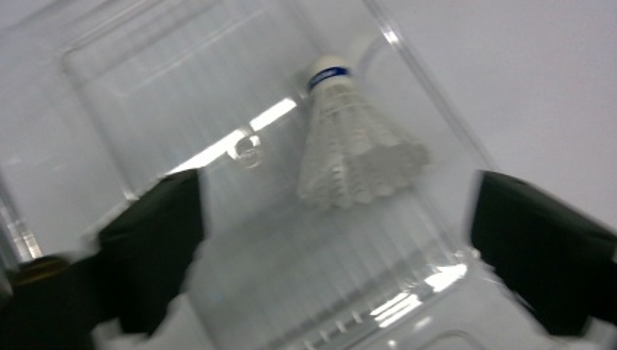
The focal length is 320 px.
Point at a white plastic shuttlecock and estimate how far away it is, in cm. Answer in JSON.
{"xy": [365, 159], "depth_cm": 18.8}
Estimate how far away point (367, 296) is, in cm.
18.0
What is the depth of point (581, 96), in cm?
18.7
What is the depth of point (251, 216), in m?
0.19
